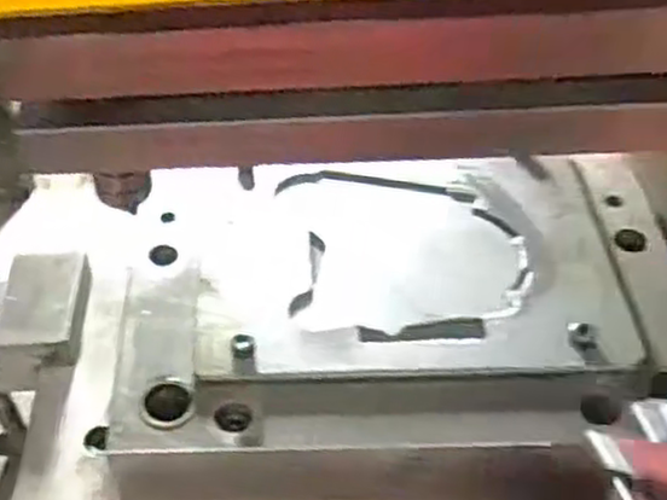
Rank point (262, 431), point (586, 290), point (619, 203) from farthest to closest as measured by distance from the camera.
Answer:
point (619, 203), point (586, 290), point (262, 431)

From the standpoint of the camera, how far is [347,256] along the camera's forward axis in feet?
1.747

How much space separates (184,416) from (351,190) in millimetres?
194

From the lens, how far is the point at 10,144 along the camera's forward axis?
84.5 centimetres

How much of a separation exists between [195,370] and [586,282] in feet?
0.735

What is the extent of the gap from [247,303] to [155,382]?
7.1 centimetres

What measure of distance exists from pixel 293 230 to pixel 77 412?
0.171 m

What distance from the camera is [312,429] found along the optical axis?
1.498 ft

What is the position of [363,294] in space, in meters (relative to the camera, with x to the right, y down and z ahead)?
(0.016, 0.025, 0.515)

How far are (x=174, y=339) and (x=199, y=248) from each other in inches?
2.80

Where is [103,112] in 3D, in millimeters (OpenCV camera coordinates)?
(-81, -48, 305)

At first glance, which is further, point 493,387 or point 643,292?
point 643,292

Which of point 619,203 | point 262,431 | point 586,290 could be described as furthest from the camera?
point 619,203

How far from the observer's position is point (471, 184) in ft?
1.924

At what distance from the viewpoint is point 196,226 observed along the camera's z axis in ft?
1.818

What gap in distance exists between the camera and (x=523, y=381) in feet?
1.556

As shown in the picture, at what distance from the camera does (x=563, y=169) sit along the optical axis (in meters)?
0.590

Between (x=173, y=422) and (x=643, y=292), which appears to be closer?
(x=173, y=422)

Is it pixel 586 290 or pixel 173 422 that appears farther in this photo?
pixel 586 290

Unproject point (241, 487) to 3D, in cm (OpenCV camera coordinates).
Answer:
(-5.0, 12.8, 47.4)

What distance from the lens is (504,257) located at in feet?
1.759

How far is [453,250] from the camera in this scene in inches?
21.31

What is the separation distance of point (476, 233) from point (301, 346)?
0.138 m
